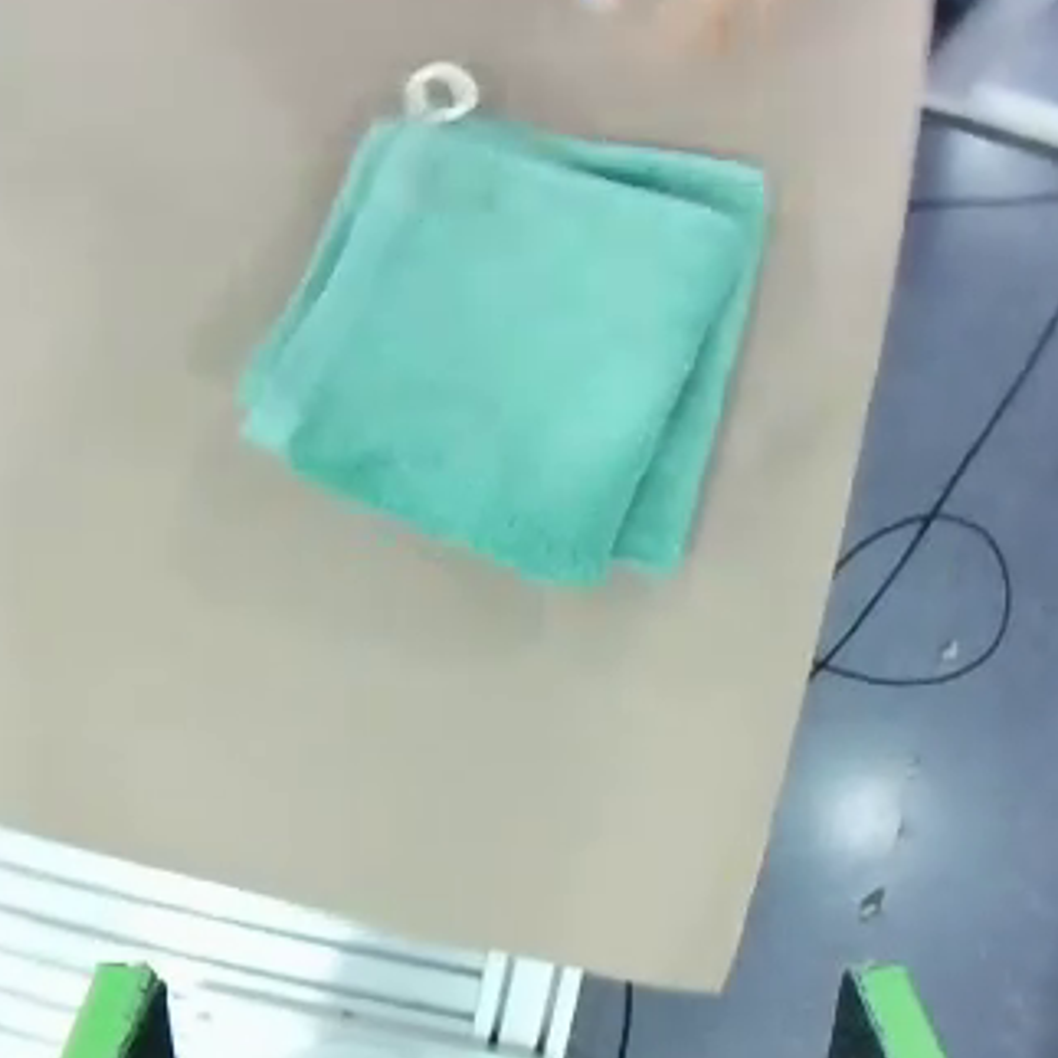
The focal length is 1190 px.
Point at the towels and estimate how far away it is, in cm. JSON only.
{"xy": [519, 339], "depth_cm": 50.4}
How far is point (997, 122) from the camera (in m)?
1.324
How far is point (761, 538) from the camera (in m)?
0.543
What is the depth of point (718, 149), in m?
0.521
